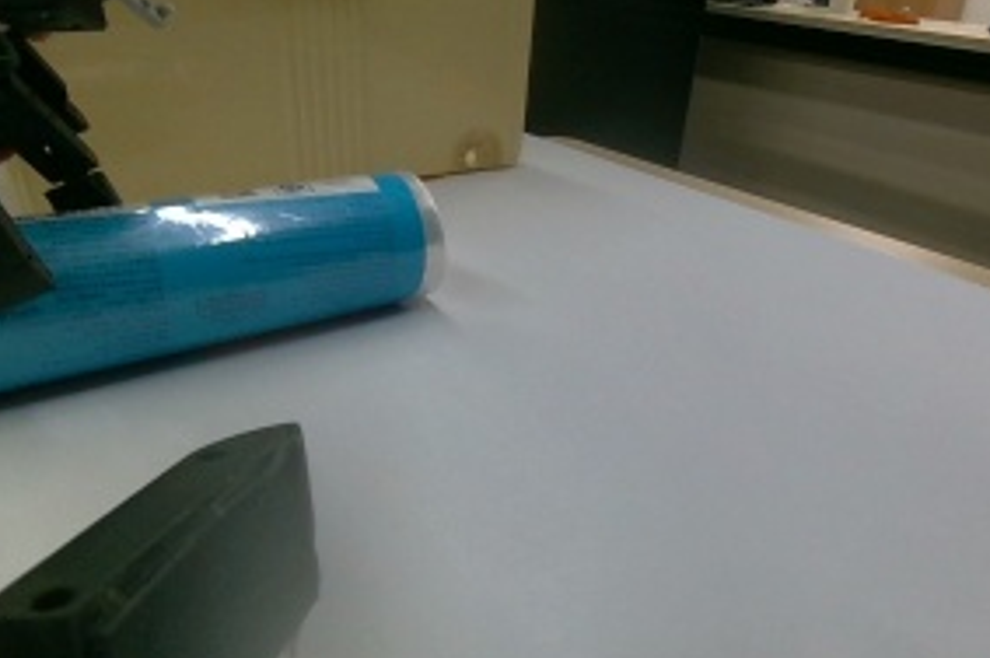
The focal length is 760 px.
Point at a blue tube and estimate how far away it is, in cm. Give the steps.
Position in the image: (194, 274)
Edge pixels: (133, 213), (162, 353)
Apparent size = sqrt((162 - 133)^2 + (353 - 213)^2) = 143 px
Actual size: about 5.2 cm
Depth = focal length * actual size / apparent size = 760 * 5.2 / 143 = 27.6 cm
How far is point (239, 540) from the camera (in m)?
0.07
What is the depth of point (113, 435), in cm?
25.6
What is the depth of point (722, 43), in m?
1.79
